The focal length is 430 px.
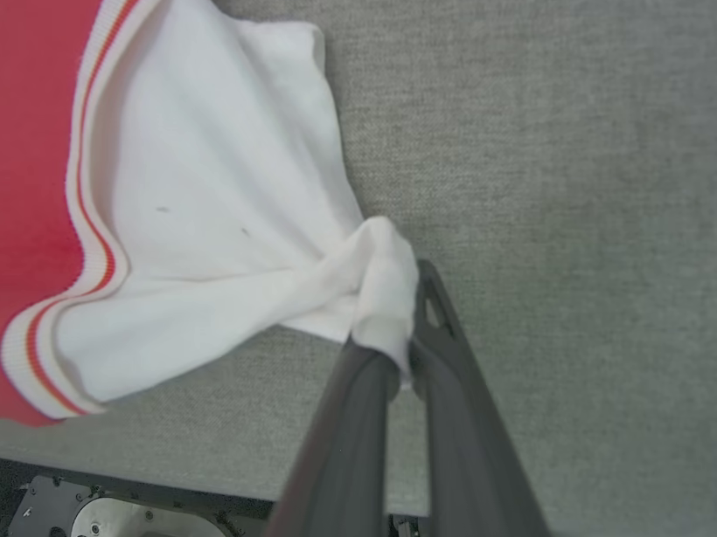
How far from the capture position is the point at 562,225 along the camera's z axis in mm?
115

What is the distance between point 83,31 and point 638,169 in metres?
0.171

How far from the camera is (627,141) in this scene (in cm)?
10.8

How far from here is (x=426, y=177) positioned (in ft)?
0.416

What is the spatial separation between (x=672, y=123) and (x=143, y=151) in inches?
6.38

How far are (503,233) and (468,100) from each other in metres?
0.041

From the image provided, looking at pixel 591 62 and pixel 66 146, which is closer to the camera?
pixel 591 62

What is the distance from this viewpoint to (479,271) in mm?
122

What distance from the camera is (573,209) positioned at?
0.114 metres

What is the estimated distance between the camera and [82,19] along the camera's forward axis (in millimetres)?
134

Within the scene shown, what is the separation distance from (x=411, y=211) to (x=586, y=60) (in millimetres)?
65

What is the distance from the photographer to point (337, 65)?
130 millimetres

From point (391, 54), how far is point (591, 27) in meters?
0.057

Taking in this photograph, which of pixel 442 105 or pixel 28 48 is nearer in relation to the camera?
pixel 442 105

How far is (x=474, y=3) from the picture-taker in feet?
0.383

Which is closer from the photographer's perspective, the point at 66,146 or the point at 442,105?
the point at 442,105

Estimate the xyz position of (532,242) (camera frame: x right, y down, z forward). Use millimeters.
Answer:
(50, -8, 117)

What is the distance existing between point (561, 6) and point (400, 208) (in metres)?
0.073

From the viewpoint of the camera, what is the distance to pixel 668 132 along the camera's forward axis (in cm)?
10.4

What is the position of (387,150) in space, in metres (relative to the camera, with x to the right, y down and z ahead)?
(0.009, -0.036, 0.129)

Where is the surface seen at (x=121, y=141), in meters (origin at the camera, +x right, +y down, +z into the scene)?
(-0.081, -0.043, 0.150)
